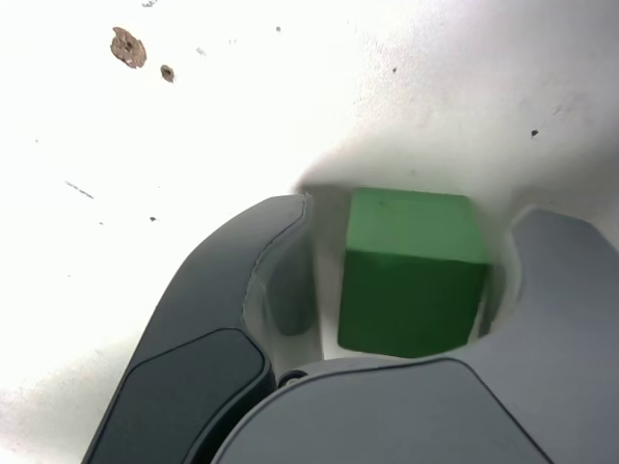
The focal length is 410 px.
**Can you tell me whether the green cube seen at (x=409, y=268) or the spot at pixel (x=96, y=129) is closer to the camera?**
The green cube seen at (x=409, y=268).

**Which of the two, the spot at pixel (x=74, y=374) or the spot at pixel (x=393, y=139), is further from the camera?**
The spot at pixel (x=74, y=374).

**Need the farther of the spot at pixel (x=200, y=146) and the spot at pixel (x=265, y=11) from the camera.**
The spot at pixel (x=200, y=146).

